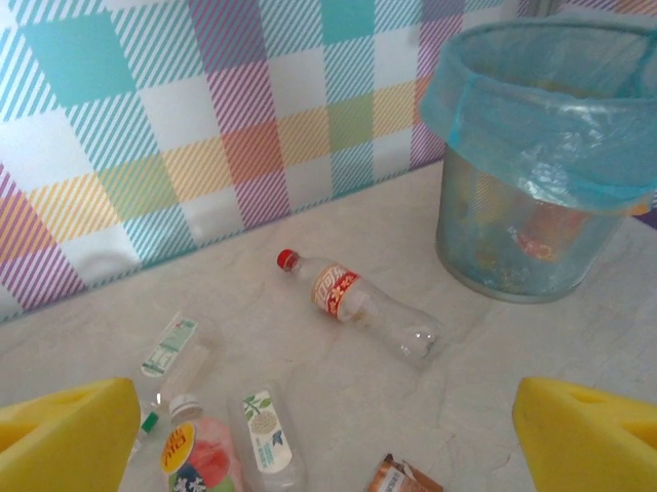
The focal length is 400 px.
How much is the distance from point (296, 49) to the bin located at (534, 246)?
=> roughly 407 millimetres
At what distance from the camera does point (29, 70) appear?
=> roughly 437 millimetres
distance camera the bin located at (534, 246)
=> roughly 465 millimetres
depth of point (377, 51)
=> roughly 624 millimetres
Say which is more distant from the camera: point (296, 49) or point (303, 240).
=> point (303, 240)
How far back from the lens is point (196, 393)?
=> roughly 469 millimetres
